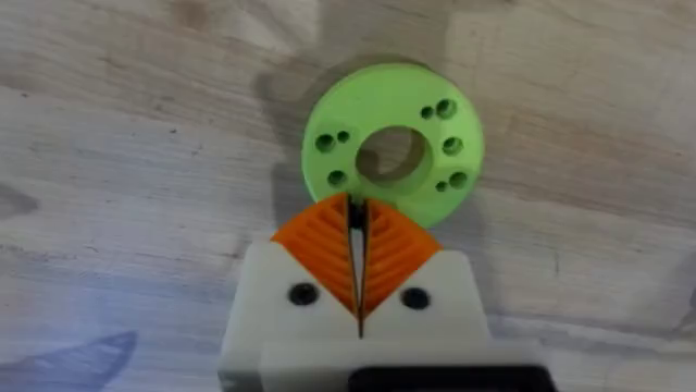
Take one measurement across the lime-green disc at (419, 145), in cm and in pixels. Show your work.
Real size ≈ 9.0 cm
Edge pixels: (309, 118), (481, 160)
Size in the image = √((481 − 309)² + (160 − 118)²) = 177 px
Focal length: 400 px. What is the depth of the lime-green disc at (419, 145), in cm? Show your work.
Depth = focal length × real size ÷ size in the image = 400 × 9.0 ÷ 177 = 20.3 cm
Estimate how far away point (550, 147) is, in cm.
22.2
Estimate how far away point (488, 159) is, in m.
0.221
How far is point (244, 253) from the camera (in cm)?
23.3
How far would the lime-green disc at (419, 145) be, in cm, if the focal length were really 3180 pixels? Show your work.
Depth = focal length × real size ÷ size in the image = 3180 × 9.0 ÷ 177 = 161.7 cm
